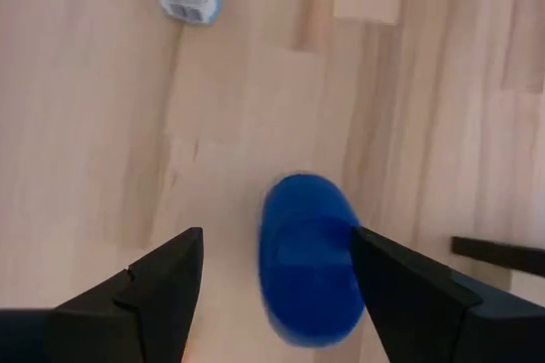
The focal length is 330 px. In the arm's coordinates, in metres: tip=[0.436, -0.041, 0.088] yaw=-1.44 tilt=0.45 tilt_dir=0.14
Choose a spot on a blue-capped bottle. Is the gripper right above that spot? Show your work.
Blue-capped bottle: at (311, 257)
Spot straight below the gripper: (278, 237)
Offset right in the picture ≈ 0.012 m
Offset up in the picture ≈ -0.008 m
Picture right, in the arm's axes = (cos(yaw), sin(yaw)) = (cos(-1.44), sin(-1.44)) = (0.130, -0.991)
Picture up, in the arm's axes = (-sin(yaw), cos(yaw)) = (0.991, 0.130)
Move = offset right · picture right + offset up · picture up = 0.012 · (0.130, -0.991) + (-0.008) · (0.991, 0.130) = (-0.006, -0.013) m
Target = tip + move = (0.436, -0.041) + (-0.006, -0.013) = (0.430, -0.054) m
Distance to move = √((-0.006)² + (-0.013)²) = 0.014 m
Lined up (within 0.02 m)? 0.014 < 0.02, so yes
